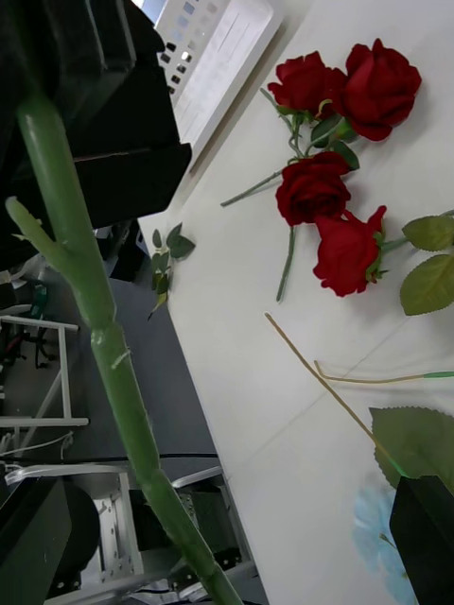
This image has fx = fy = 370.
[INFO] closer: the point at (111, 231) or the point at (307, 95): the point at (307, 95)
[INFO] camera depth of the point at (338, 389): 0.405 m
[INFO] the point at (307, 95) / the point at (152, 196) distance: 0.418 m
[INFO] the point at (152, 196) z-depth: 0.120 m
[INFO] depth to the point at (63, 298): 3.956 m
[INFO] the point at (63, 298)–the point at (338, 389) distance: 3.992 m
